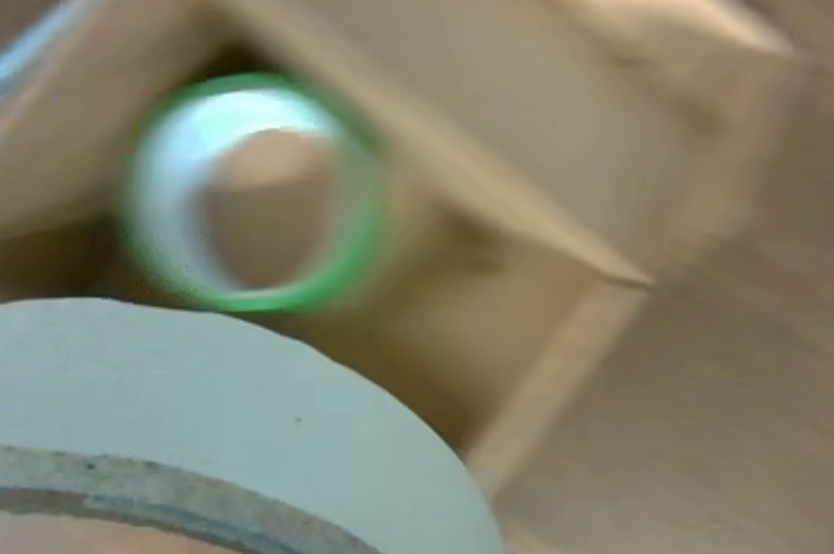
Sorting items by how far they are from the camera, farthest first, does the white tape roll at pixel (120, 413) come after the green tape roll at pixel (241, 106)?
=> Yes
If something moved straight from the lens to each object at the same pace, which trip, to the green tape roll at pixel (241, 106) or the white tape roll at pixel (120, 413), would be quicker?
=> The white tape roll
